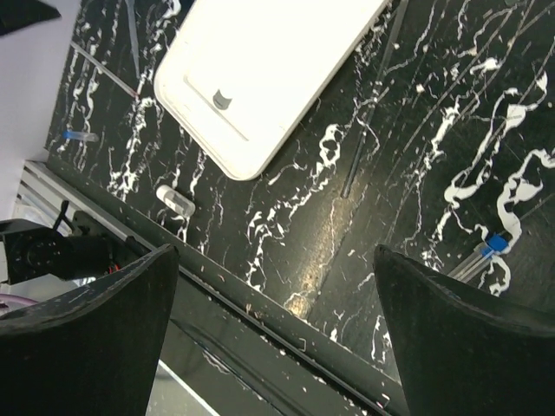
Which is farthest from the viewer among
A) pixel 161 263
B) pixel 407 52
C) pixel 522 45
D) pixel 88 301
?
pixel 407 52

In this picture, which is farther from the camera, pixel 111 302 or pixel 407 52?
pixel 407 52

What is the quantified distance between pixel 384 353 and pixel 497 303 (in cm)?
26.4

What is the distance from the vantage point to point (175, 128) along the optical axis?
460 millimetres

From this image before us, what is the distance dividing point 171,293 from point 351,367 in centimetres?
26.6

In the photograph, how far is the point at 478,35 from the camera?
0.939 ft

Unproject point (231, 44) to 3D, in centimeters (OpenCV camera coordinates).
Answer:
(-5.9, -20.3, 41.0)

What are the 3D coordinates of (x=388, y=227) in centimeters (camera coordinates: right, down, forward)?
(10.2, 1.5, 32.0)

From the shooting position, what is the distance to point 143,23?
0.495m

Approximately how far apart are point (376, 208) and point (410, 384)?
231mm

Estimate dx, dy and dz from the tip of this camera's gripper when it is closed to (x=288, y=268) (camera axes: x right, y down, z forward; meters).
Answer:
(0.010, 0.042, 0.222)

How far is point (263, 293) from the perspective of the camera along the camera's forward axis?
1.267 feet

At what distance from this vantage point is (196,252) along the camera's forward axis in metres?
0.447

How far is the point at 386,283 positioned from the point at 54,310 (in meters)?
0.108

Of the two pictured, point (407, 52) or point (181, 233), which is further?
point (181, 233)

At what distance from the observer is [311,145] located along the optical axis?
360 millimetres

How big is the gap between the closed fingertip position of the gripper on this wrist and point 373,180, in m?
0.206

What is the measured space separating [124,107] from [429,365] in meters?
0.543

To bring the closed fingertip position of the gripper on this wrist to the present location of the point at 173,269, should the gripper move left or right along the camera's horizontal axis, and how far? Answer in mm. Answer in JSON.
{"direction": "left", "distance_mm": 43}

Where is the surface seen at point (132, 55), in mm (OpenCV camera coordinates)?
(-224, -236, 506)

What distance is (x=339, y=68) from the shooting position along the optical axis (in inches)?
13.64

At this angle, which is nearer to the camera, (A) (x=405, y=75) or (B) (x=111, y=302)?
(B) (x=111, y=302)

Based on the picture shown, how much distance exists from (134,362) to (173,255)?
0.157ft

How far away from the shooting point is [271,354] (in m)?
0.378

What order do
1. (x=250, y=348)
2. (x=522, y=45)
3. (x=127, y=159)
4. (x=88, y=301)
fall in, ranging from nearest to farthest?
(x=88, y=301) → (x=522, y=45) → (x=250, y=348) → (x=127, y=159)

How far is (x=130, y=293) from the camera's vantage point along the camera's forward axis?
0.329 ft

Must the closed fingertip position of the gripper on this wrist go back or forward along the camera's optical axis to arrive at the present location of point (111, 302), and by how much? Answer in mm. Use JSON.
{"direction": "back", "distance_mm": 60}
